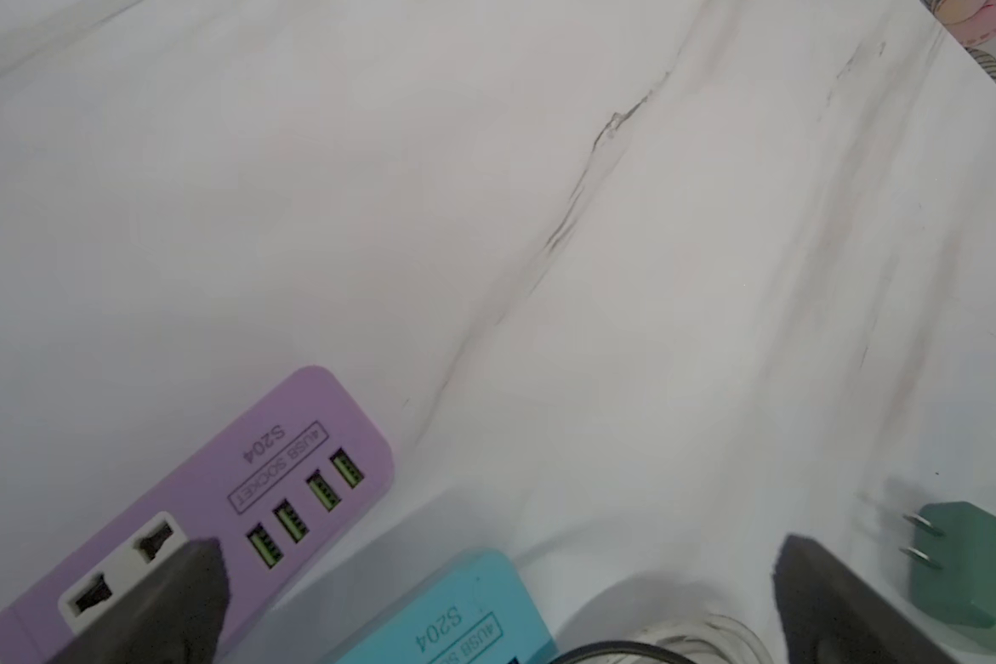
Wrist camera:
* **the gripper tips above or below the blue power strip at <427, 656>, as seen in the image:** above
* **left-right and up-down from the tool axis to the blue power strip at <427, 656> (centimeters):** left 2.3, then down 9.0
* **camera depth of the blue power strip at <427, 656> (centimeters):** 17.1
